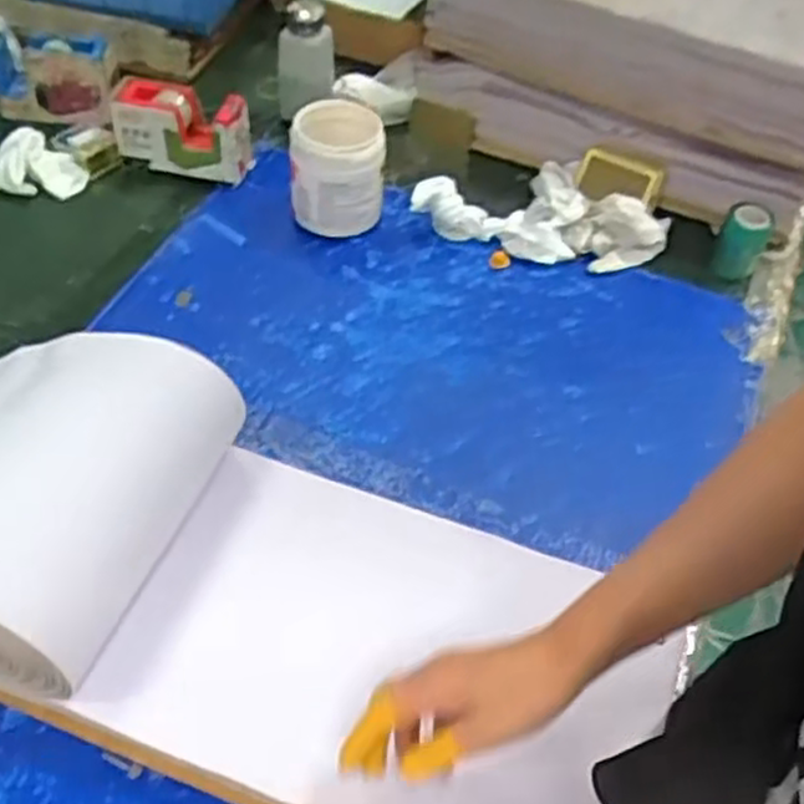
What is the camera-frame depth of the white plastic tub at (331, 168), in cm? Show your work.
Opposite edges: (337, 97), (337, 239)
True span across the view ≈ 14.9 cm
Apparent span = 239 − 97 = 142 px
Focal length ≈ 870 px
Distance from the camera = focal length × true span / apparent span = 870 × 14.9 / 142 = 91.3 cm
